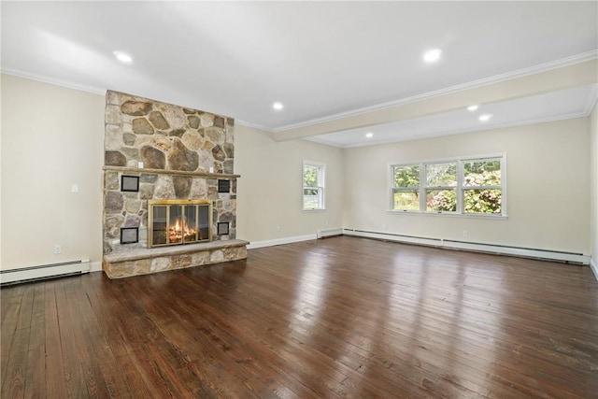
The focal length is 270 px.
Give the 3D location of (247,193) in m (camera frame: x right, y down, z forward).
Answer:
(-1.17, -0.13, 6.16)

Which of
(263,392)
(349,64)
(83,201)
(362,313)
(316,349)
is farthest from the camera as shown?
(83,201)

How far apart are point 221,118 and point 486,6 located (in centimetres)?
460

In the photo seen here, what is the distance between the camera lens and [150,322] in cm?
257

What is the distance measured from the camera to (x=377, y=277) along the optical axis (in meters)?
4.12

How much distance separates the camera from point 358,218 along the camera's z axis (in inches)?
331

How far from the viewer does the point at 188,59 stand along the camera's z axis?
3.23m

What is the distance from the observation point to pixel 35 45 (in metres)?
2.98

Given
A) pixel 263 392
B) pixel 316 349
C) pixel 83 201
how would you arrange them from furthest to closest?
pixel 83 201 > pixel 316 349 > pixel 263 392

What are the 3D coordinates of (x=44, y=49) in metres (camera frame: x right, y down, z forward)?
(-2.85, -1.68, 3.06)

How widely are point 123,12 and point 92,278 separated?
11.2 feet

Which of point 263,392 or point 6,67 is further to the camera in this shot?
point 6,67

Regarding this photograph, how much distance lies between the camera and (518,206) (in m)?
5.74

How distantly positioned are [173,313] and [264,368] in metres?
1.37

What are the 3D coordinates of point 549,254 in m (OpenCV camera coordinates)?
(4.93, 1.08, 5.36)

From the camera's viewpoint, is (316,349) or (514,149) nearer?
(316,349)

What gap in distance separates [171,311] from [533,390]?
3020 millimetres

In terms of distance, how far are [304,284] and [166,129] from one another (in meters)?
3.62

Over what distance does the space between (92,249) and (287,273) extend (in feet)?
9.95

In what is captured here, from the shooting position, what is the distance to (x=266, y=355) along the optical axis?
2068 mm

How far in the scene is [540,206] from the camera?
5.50 m

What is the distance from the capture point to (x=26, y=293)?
10.7 feet

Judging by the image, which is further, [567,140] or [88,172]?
[567,140]
